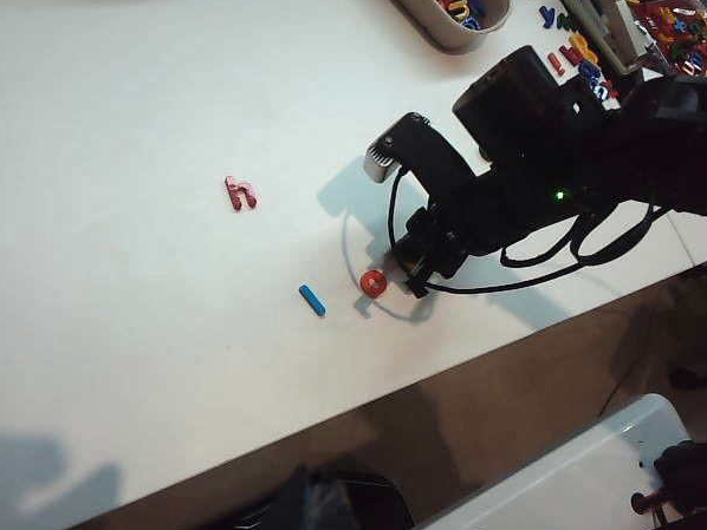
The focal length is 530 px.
How far does the spot at pixel x=149, y=150 lie from the point of view of this shot?
(A) 0.47 m
(B) 0.33 m
(A) 0.47 m

Could you tell me how far apart the spot at pixel x=415, y=469 and the spot at pixel x=173, y=352 really are?
(A) 0.90 m
(B) 1.70 m
(A) 0.90 m

In the actual world, the spot at pixel x=376, y=180 is how far from the spot at pixel x=430, y=298?
(A) 0.14 m
(B) 0.21 m
(A) 0.14 m

Camera-to-spot at pixel x=430, y=298 range?
(A) 0.51 m
(B) 3.56 m
(C) 1.87 m
(D) 0.98 m
(A) 0.51 m

What's the depth to the spot at pixel x=376, y=180?
(A) 0.91 m
(B) 1.93 m
(C) 0.43 m
(C) 0.43 m

Need the closer of the spot at pixel x=415, y=469 and the spot at pixel x=173, y=352 to the camera.
(A) the spot at pixel x=173, y=352
(B) the spot at pixel x=415, y=469
(A) the spot at pixel x=173, y=352

How far is the spot at pixel x=59, y=23 from where the picture was taken?
(A) 1.04 m
(B) 0.48 m
(B) 0.48 m

